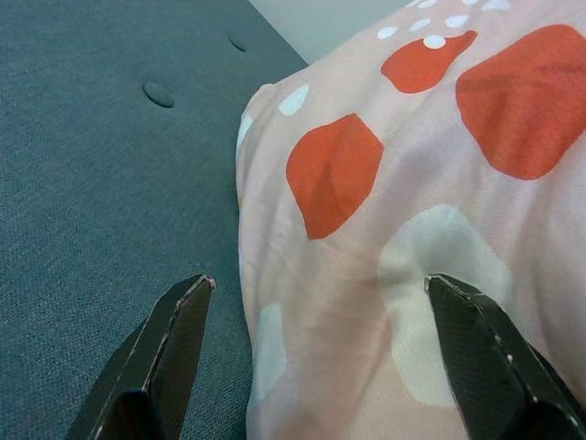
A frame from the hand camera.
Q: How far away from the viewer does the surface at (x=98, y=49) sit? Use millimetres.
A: 301 millimetres.
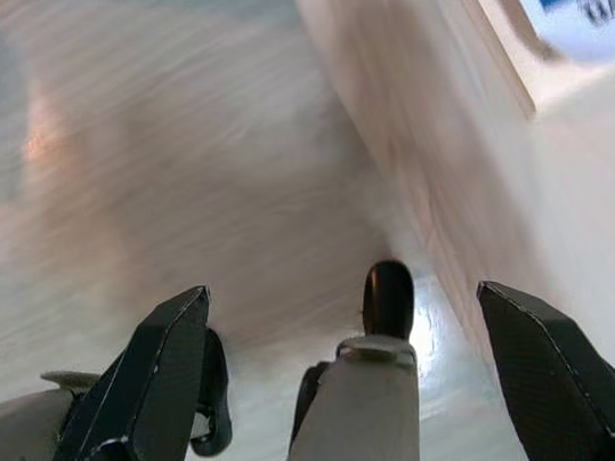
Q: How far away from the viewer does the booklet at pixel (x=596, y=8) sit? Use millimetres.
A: 184 millimetres.
